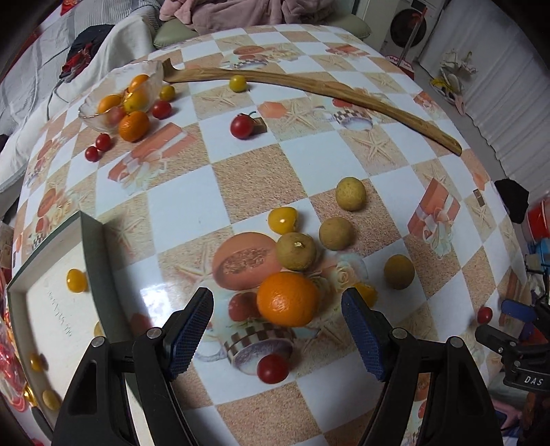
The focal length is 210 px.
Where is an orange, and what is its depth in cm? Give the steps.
Position in the image: (288, 298)
Endpoints: (256, 299), (320, 299)
Size in the image = 320 - 256 = 64 px
Actual size ≈ 3.8 cm
Distance from the camera = focal length · actual size / size in the image = 210 · 3.8 / 64 = 12.5 cm
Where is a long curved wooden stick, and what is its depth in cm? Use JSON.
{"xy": [309, 86], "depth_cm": 21.2}
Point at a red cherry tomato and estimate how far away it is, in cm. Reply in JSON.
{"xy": [272, 368], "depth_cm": 11.5}
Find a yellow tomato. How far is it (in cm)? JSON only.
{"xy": [283, 220], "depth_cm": 14.7}
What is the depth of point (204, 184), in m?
0.171
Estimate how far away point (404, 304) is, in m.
0.148
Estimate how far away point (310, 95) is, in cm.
21.7
